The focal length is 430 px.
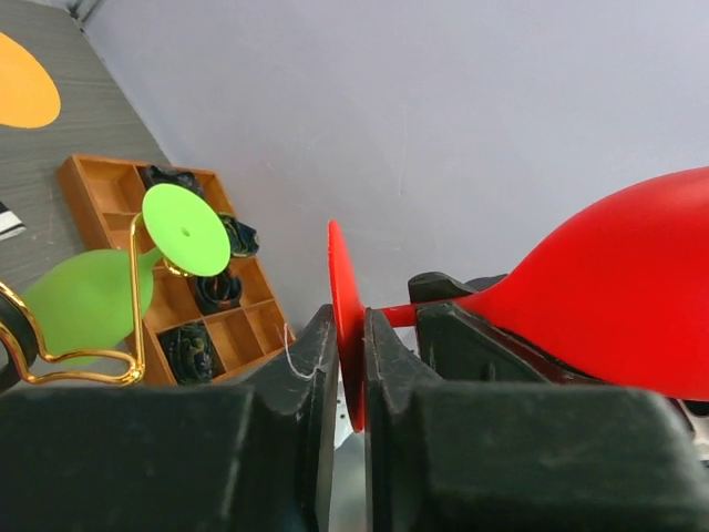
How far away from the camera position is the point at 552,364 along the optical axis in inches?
6.14

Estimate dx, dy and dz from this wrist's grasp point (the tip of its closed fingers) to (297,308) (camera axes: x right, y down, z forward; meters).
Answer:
(-0.112, 0.064, 0.714)

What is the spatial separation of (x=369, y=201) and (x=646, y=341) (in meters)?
0.63

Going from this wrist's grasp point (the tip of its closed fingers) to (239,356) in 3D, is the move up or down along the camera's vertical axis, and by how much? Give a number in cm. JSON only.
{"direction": "down", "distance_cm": 12.2}

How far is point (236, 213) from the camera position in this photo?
0.83m

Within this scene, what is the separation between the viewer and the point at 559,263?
14.5 centimetres

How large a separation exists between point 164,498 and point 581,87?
708 mm

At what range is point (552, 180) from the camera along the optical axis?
2.127 feet

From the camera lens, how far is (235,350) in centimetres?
67.9

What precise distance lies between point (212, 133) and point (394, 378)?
0.80 metres

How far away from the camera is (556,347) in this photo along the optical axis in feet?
0.49

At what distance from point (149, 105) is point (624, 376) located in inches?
34.43

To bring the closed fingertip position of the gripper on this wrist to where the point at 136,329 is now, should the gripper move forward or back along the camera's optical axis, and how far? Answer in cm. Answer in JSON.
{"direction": "forward", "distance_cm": 9.8}

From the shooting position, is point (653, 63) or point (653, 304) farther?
point (653, 63)

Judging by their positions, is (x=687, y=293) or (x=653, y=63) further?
(x=653, y=63)

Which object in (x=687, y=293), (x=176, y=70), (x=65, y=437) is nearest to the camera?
(x=65, y=437)

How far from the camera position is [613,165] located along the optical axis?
2.024ft

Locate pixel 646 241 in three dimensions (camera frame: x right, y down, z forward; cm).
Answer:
(9.0, -0.8, 13.3)

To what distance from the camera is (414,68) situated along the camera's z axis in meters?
0.65

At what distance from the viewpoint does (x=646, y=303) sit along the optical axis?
13.3 centimetres

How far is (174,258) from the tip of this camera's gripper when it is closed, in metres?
0.18

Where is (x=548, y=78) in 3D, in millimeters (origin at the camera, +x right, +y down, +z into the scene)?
(273, -267, 606)

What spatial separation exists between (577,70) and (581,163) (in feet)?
0.42

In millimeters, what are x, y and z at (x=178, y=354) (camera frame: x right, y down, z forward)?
(-219, 107, 537)

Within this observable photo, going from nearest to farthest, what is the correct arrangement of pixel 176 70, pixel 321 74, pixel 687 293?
pixel 687 293
pixel 321 74
pixel 176 70

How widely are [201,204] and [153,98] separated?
0.59 metres

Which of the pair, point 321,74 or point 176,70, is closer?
point 321,74
